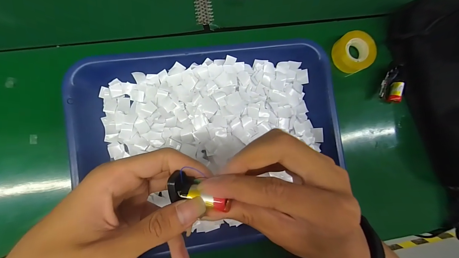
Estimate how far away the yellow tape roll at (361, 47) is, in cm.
29.0
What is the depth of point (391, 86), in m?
0.28
